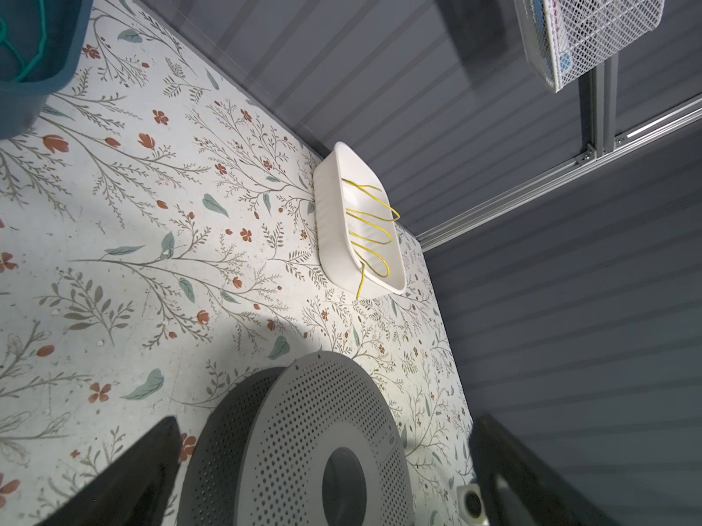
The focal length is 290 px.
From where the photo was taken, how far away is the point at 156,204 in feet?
0.83

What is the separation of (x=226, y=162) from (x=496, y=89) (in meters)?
0.50

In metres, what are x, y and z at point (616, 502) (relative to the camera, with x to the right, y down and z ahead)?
(0.472, 0.402, 0.573)

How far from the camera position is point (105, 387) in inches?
7.04

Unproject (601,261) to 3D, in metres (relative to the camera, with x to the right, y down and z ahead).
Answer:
(0.536, -0.002, 0.689)

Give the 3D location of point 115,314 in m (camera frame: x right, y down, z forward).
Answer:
(-0.169, 0.035, 0.198)

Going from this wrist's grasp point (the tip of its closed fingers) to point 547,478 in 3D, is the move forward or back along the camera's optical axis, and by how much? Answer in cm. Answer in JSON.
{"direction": "back", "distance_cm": 2.1}

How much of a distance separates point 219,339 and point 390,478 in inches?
7.77

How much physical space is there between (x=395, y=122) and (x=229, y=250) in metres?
0.43

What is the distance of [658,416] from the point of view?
0.58m

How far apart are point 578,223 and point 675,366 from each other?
12.05 inches

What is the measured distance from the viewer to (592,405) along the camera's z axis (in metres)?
0.63

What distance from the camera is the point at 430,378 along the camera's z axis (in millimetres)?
590

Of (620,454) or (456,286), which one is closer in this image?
(620,454)

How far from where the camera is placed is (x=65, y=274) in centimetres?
18.2

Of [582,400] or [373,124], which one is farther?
[582,400]

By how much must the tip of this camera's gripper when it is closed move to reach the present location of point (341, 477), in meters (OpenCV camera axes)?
(0.000, 0.116, 0.153)

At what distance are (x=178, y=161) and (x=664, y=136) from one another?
3.101 ft

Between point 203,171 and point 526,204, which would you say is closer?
point 203,171

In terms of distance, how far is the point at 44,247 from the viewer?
17.8 centimetres

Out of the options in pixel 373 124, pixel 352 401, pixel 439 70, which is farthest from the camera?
pixel 373 124

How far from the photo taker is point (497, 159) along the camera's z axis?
718 mm

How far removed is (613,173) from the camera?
726 mm

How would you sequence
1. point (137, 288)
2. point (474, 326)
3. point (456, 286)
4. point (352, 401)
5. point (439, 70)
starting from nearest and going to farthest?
point (137, 288) < point (352, 401) < point (439, 70) < point (474, 326) < point (456, 286)

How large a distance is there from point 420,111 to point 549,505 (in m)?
0.60

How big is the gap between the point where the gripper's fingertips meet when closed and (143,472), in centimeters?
5.0

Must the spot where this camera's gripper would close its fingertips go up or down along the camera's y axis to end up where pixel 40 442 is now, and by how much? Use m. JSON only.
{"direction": "down", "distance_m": 0.041}
